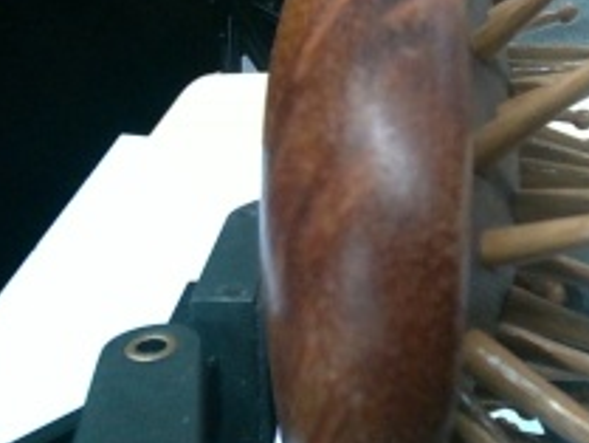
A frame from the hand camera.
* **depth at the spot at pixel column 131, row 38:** 128.5 centimetres
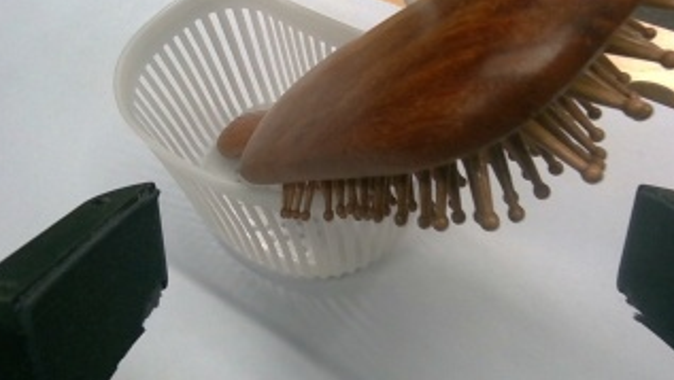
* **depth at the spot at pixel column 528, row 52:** 6.4 centimetres
